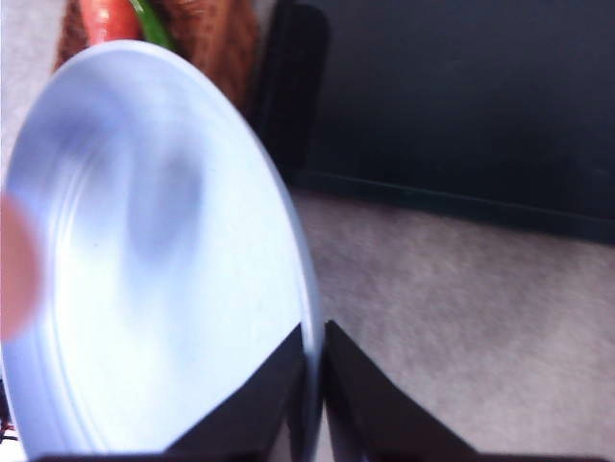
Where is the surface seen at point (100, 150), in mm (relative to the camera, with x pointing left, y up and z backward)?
(93, 34, -188)

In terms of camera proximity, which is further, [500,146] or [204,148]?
[500,146]

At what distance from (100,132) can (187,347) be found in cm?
9.6

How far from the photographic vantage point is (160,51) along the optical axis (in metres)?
0.13

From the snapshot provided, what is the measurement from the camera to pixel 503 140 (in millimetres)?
214

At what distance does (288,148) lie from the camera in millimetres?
289

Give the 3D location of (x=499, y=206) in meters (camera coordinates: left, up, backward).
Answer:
(-0.089, 0.011, -0.211)

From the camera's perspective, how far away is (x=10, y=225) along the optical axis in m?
0.20

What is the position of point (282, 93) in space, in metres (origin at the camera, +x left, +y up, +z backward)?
(0.023, 0.093, -0.298)

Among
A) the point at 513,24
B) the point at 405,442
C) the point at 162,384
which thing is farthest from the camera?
the point at 513,24

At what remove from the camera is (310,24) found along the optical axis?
0.955 ft

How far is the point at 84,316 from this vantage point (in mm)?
203

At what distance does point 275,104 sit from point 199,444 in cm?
26.2

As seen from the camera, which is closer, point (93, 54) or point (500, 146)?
point (93, 54)

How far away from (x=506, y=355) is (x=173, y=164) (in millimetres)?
170

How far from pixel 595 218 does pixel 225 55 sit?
0.722ft

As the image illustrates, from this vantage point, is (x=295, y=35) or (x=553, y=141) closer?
(x=553, y=141)

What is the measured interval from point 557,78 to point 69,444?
10.77 inches

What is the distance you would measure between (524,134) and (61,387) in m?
0.25

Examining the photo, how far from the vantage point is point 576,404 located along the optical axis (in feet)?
0.61

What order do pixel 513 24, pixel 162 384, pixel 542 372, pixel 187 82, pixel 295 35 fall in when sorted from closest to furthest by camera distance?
pixel 187 82 → pixel 162 384 → pixel 542 372 → pixel 513 24 → pixel 295 35

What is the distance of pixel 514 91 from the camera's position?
21.4cm

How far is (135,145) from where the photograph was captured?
0.17 metres
